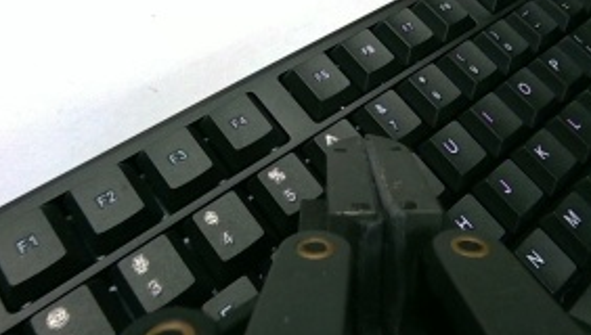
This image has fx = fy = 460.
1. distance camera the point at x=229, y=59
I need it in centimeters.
16.2 cm
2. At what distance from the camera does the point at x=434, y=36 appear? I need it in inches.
5.8 in
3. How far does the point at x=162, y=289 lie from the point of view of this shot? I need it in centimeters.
10.5 cm
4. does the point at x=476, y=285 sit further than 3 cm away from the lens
yes
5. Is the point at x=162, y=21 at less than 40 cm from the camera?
yes
